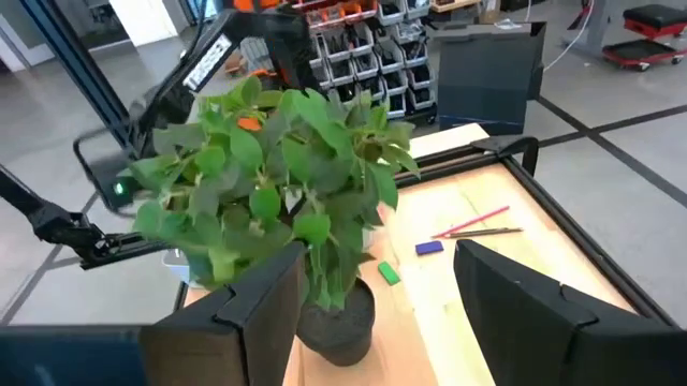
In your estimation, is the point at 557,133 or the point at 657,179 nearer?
the point at 657,179

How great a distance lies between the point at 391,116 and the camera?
2413mm

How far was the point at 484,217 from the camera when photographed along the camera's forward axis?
0.68 m

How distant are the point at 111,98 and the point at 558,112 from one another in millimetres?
2588

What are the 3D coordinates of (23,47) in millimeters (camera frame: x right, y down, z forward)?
(-4889, -2239, 5241)

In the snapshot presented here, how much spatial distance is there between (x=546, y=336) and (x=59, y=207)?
0.87 metres

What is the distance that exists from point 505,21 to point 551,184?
3.214 ft

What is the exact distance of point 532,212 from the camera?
2.175 ft

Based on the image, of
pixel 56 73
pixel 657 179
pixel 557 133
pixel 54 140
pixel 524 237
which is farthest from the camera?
pixel 56 73

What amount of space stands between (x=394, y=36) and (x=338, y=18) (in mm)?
370

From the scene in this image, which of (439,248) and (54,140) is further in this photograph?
(54,140)

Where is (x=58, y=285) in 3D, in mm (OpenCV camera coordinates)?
(-1704, 541, 2045)

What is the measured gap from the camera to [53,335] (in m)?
0.04

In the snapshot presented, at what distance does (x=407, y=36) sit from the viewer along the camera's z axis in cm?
216.0

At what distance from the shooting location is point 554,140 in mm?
2122

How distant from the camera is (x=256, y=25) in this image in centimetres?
53.6

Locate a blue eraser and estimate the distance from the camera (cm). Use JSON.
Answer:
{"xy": [428, 249], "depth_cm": 64.3}

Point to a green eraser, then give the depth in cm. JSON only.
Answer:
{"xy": [389, 272], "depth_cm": 62.3}

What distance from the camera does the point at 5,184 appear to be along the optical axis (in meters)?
0.59
